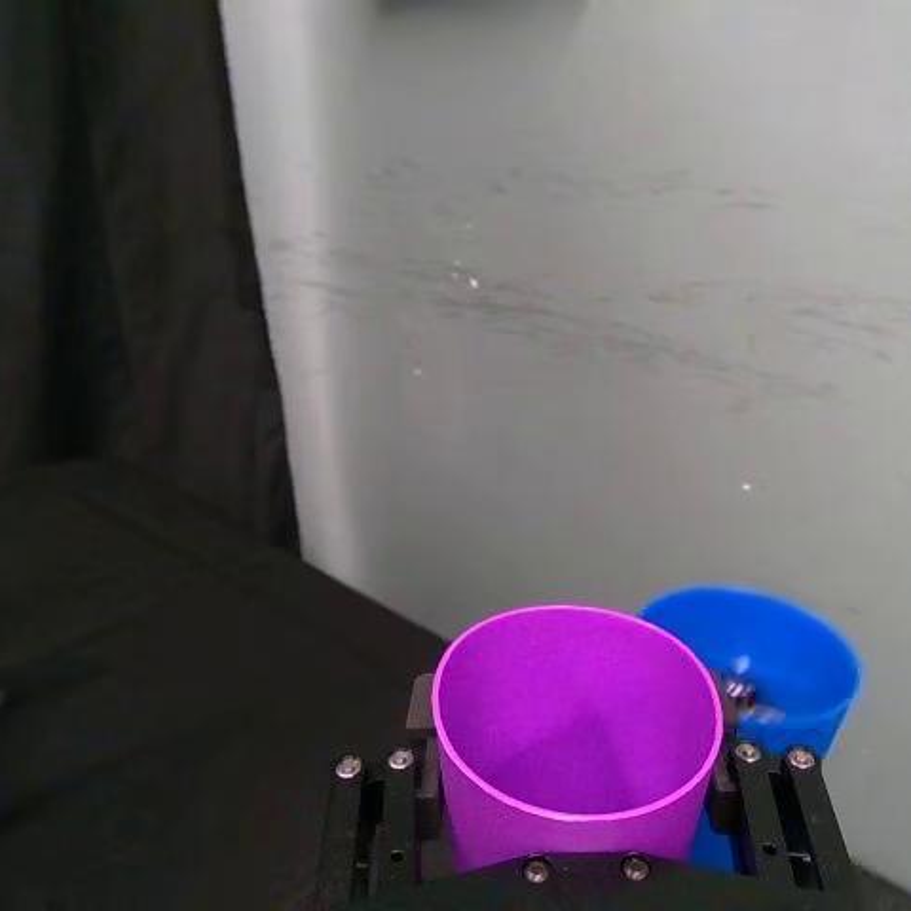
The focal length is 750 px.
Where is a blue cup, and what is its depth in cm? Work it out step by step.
Location: (769, 669)
Edges: (711, 586), (832, 740)
Span in the image = √((832 - 711)² + (740 - 586)²) = 196 px
True span ≈ 6.0 cm
Distance = focal length × true span / span in the image = 750 × 6.0 / 196 = 23.0 cm
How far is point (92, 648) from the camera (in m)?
0.49
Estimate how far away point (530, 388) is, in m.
0.77
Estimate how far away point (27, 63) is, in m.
0.66
